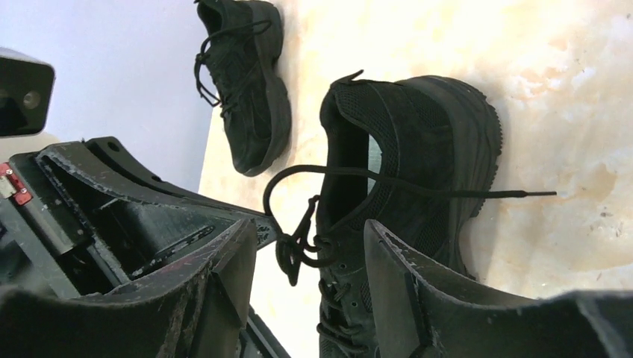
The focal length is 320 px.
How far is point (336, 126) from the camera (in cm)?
21.0
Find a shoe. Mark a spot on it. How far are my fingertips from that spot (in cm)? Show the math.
Where the fingertips would meet: pixel (307, 225), depth ≈ 14.9 cm
Shoe: pixel (242, 22), depth ≈ 45.0 cm
Ahead = object depth - fingertip depth = 45.0 - 14.9 = 30.1 cm
Right of the fingertips ≈ -9.9 cm
Down from the fingertips ≈ -24.3 cm
Straight-line distance = sqrt(ahead^2 + right^2 + down^2) = sqrt(30.1^2 + (-9.9)^2 + (-24.3)^2) = 39.9 cm
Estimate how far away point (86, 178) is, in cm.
15.8
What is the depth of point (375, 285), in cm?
11.7
